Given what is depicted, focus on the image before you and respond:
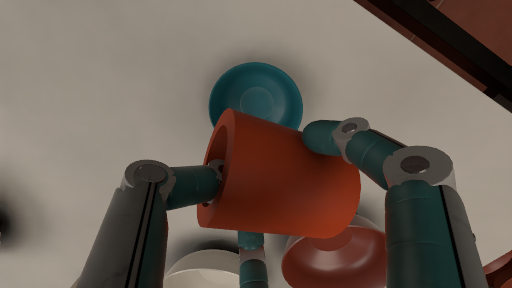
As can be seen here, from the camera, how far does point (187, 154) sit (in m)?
0.354

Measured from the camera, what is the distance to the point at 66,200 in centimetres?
41.5

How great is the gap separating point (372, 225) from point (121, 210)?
1.193ft

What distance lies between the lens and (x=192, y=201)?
0.285ft

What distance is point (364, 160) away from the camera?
0.080 m

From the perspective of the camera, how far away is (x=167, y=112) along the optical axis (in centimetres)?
32.2

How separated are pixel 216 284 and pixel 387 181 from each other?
1.833ft

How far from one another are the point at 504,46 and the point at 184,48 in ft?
4.626

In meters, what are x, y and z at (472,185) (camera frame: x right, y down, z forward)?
(0.368, 0.070, 0.351)

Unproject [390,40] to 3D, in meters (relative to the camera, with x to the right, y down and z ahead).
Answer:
(0.172, -0.132, 0.264)

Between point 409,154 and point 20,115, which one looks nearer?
point 409,154

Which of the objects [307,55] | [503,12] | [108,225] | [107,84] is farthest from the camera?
[503,12]

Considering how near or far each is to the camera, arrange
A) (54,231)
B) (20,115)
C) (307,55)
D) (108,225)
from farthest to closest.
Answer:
1. (54,231)
2. (20,115)
3. (307,55)
4. (108,225)

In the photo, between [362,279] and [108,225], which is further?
[362,279]

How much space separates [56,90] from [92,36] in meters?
0.111

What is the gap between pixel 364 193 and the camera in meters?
0.370

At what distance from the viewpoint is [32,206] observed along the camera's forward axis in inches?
16.84

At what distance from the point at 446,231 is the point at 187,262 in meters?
0.428

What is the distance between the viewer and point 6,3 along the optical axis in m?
0.268

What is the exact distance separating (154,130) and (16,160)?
281 millimetres

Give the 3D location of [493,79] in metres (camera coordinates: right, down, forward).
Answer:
(0.816, -0.222, 0.710)

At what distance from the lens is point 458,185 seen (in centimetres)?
35.3

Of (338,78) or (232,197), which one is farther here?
(338,78)
